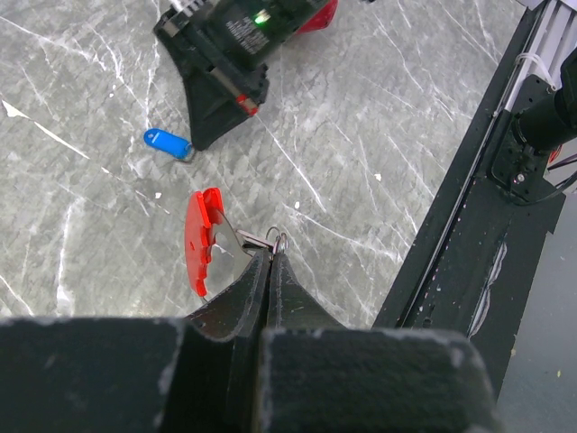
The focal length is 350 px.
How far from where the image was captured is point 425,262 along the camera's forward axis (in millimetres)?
401

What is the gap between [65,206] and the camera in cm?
32.9

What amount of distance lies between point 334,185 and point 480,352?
0.241 meters

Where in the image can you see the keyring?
(200, 239)

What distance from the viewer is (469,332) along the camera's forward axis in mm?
382

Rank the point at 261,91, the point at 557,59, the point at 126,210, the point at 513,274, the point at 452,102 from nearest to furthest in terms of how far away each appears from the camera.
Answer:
the point at 261,91 → the point at 126,210 → the point at 513,274 → the point at 452,102 → the point at 557,59

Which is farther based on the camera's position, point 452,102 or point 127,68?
point 452,102

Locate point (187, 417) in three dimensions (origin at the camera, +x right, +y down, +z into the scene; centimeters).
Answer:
(-1.1, 2.3, 4.0)

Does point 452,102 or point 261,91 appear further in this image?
point 452,102

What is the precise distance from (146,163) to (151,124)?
4.5cm

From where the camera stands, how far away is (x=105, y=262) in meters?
0.323

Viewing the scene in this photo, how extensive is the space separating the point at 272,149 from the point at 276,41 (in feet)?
0.429

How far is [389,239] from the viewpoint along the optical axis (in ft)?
1.298

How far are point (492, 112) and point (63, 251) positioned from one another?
0.549 meters

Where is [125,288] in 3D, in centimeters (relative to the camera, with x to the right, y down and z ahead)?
(-14.8, 6.4, 32.1)

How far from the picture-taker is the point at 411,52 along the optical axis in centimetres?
48.0

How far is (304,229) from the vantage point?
37.6 centimetres

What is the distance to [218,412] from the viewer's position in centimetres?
5.5
